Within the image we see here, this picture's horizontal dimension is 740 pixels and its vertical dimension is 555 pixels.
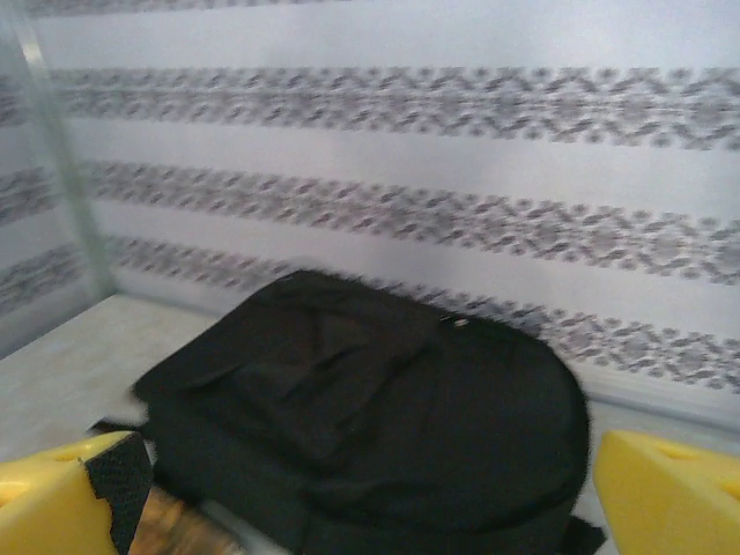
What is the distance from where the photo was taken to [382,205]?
1.899 feet

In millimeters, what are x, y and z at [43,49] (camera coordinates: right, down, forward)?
(-485, -346, 668)

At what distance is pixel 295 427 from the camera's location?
0.385 meters

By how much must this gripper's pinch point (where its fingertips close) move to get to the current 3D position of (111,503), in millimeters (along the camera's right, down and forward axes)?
(-48, 5, -11)

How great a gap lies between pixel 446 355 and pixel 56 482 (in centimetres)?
46.7

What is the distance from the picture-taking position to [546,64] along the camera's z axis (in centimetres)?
44.1

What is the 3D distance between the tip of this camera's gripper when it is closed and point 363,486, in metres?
0.275

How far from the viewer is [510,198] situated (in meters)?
0.513

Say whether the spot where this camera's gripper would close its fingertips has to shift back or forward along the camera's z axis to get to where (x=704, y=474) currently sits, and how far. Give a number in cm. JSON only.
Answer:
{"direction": "back", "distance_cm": 2.3}

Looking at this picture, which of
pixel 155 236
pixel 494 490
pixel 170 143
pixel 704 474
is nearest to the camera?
pixel 704 474

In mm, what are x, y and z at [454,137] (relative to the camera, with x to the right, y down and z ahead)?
(94, -162, 505)

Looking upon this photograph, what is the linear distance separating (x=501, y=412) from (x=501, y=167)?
10.28 inches

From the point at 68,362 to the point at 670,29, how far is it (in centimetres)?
82.1

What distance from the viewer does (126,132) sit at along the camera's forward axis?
68.2 centimetres

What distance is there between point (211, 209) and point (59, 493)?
0.665 m

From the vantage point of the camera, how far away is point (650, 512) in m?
0.076

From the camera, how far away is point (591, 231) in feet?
1.627

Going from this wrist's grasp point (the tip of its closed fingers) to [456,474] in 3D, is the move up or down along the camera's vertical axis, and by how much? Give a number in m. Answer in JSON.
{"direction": "down", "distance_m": 0.119}

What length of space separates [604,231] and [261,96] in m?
0.437

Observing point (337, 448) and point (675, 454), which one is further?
point (337, 448)

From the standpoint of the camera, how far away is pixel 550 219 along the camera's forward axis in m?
0.507

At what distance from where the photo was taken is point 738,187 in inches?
16.79

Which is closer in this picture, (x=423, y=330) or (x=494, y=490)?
(x=494, y=490)

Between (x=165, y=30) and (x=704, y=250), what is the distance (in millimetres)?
682

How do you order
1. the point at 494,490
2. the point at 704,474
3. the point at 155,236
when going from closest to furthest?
the point at 704,474
the point at 494,490
the point at 155,236

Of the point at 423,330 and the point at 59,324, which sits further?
the point at 59,324

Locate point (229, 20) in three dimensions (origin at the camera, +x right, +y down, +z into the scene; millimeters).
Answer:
(-169, -315, 541)
